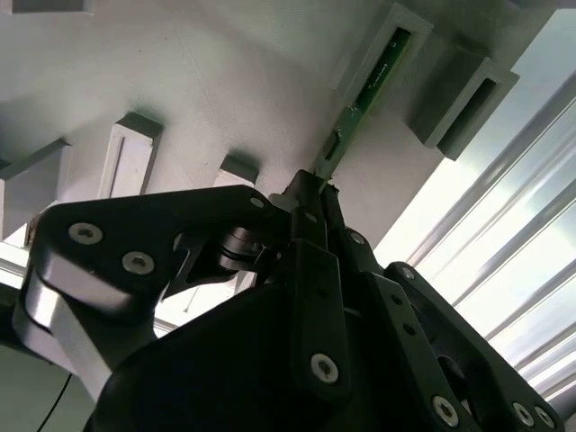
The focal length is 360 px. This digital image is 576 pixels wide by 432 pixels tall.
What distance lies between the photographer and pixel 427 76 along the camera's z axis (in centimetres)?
14.2

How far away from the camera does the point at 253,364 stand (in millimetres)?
67

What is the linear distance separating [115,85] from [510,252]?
21.4 centimetres

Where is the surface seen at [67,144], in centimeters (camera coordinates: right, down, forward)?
(-10.3, -3.3, 16.6)

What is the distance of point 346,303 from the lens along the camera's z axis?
0.338 ft

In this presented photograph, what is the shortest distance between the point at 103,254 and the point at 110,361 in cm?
2.0

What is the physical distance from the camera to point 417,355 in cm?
7.5

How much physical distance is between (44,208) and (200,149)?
0.08 metres

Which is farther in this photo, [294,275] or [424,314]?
[424,314]

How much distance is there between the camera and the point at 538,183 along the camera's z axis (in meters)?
0.17

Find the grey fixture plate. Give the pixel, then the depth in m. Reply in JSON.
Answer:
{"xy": [381, 56], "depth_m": 0.119}

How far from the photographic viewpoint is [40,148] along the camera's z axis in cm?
16.8

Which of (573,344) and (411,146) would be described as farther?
(573,344)

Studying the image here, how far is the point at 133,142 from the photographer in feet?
0.50

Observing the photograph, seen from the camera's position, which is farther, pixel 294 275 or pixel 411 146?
pixel 411 146

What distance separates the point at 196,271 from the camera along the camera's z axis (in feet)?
0.34

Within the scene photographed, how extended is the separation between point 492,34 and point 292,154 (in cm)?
9.1

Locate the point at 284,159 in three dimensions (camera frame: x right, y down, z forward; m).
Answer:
(-0.001, -0.025, 0.164)
